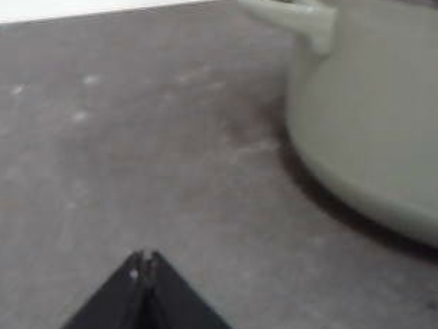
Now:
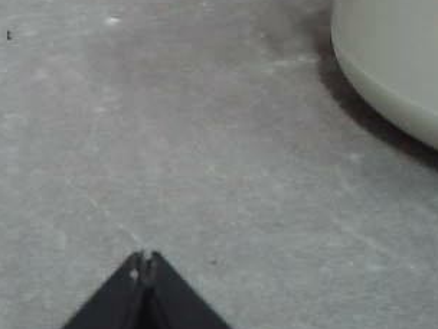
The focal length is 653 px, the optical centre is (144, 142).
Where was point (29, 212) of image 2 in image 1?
[4, 315]
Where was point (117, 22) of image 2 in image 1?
[85, 117]
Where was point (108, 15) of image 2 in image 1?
[77, 110]
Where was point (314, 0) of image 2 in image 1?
[271, 88]
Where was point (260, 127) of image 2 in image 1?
[226, 216]
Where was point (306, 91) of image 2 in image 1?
[268, 177]
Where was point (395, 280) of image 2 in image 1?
out of view
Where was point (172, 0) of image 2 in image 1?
[137, 94]
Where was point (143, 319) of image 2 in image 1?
on the gripper
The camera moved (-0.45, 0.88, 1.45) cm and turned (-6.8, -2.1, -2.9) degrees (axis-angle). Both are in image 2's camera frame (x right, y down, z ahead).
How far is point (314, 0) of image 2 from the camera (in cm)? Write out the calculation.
Same point in image 1: (271, 88)
Lens distortion: small
With the camera's turn undone = (271, 88) rotated by (6.8, 2.1, 2.9) degrees = (303, 15)
Shift in y = 15 − 0 = 15 px
Pixels from centre = 15 − 142 = -127 px
Depth = (focal length × move down − pixels from centre × move ahead) / shift = (653 × 0.88 − (-127) × 1.45) / 15 = (574.64 − (-184.15)) / 15 = 758.79 / 15 = 50.6 cm
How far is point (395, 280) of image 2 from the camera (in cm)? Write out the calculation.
Same point in image 1: out of view, so can't triangulate
Estimated depth ≈ 27.5 cm
